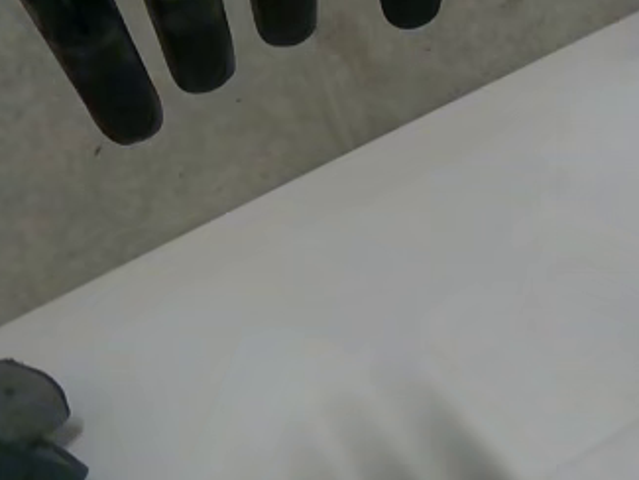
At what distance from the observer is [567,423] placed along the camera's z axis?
0.265 meters

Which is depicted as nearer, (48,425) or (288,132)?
(48,425)

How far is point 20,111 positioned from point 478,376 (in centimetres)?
52.4

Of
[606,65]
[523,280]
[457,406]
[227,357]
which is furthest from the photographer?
[606,65]

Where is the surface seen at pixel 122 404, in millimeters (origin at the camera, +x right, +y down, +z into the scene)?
(-109, 93, 446)

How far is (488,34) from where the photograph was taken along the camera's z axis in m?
0.780

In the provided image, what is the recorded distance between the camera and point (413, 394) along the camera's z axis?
32.5cm

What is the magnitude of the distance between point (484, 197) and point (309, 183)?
0.858 ft

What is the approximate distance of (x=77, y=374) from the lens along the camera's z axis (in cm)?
52.2

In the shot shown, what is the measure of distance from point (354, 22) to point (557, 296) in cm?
46.9

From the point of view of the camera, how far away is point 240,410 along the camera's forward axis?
380mm

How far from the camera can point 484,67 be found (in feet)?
2.583

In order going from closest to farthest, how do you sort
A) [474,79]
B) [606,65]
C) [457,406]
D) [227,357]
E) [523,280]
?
[457,406]
[523,280]
[227,357]
[606,65]
[474,79]

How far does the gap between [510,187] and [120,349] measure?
0.279 metres

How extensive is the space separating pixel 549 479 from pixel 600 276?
0.130 metres

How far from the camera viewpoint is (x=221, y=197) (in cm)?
75.7

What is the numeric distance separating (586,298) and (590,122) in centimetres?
24.4

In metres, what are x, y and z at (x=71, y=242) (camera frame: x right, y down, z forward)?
(-0.220, 0.005, 0.737)

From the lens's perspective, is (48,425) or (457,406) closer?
(457,406)

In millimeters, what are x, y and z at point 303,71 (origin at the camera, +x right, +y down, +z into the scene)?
(-12, -156, 749)

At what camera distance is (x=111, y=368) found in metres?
0.506

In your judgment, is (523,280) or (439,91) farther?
(439,91)

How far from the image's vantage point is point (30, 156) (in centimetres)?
71.2
